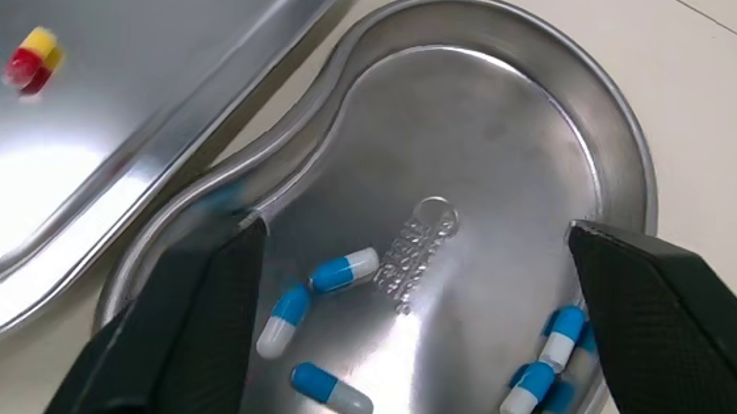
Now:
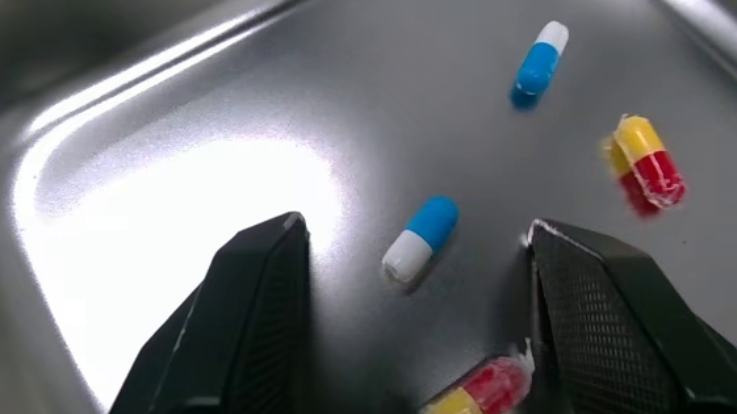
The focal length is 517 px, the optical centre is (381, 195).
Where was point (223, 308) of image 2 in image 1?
on the gripper
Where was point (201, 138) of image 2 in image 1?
out of view
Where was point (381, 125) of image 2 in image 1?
out of view
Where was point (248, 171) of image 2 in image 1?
out of view
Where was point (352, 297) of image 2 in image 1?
out of view
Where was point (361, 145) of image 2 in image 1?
out of view
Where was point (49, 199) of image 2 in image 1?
out of view
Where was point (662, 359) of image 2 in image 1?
on the gripper
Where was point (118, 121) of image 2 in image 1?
out of view
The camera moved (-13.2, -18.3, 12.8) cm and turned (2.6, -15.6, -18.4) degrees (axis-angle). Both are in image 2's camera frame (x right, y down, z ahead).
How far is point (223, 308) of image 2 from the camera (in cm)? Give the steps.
Match in image 1: it moves with the camera, so can't triangulate
Depth: about 6.9 cm
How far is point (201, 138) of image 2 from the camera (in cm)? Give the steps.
Match in image 1: out of view, so can't triangulate
Depth: about 11.3 cm
